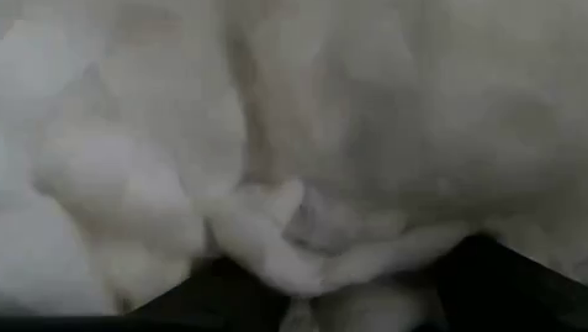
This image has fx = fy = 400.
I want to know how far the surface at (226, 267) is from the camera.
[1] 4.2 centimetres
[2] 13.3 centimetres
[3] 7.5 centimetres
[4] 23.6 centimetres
3
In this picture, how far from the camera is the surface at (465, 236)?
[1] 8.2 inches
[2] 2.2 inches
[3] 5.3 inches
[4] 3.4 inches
4
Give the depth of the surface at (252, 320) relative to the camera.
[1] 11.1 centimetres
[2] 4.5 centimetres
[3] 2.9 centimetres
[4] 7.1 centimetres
4
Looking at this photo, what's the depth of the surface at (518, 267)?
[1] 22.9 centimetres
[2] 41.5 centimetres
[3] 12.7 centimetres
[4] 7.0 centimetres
4
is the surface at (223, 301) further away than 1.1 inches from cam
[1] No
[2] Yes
2
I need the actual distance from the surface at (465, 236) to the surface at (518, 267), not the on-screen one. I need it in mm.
16 millimetres
